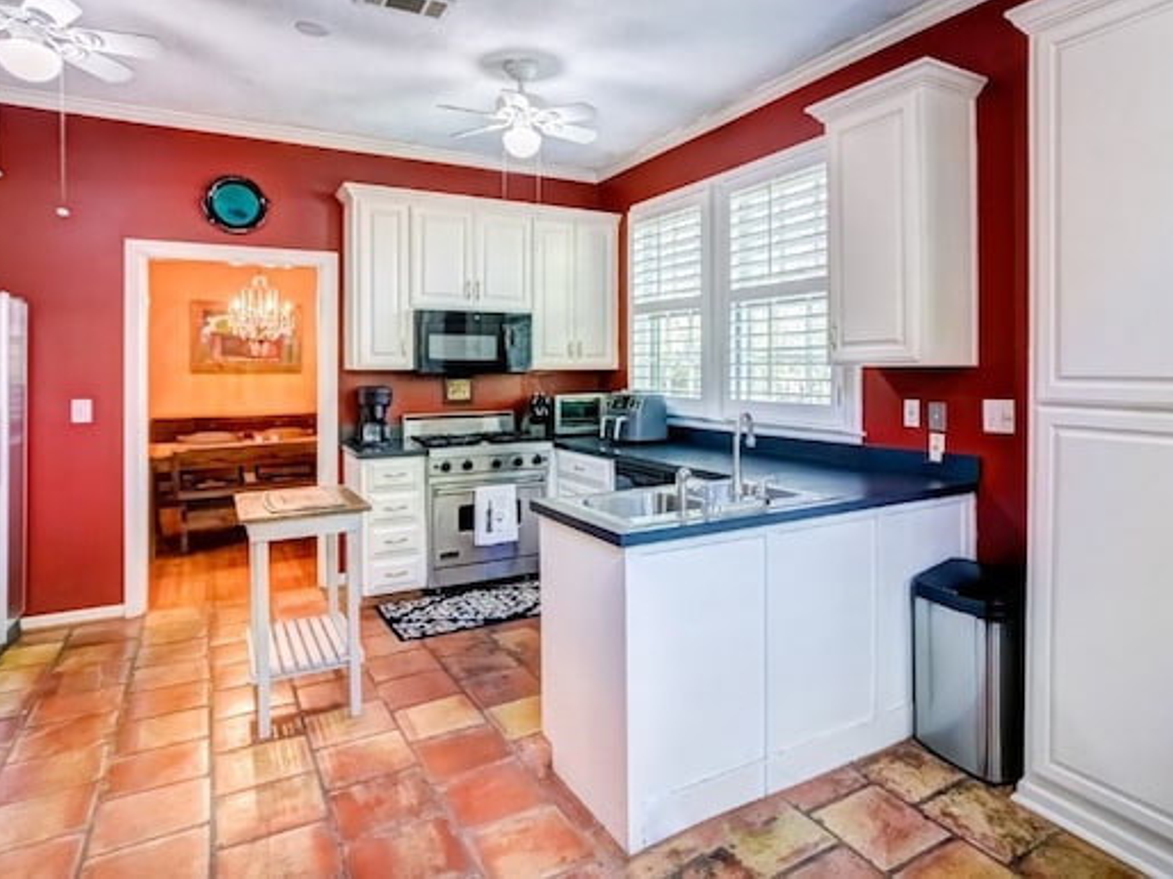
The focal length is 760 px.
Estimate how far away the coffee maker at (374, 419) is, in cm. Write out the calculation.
Opposite edges: (374, 385), (376, 446)
True size ≈ 36.9 cm
Size in pixels = √((376 − 374)² + (446 − 385)²) = 61 px
Depth = focal length × true size ÷ size in pixels = 760 × 36.9 ÷ 61 = 459.7 cm
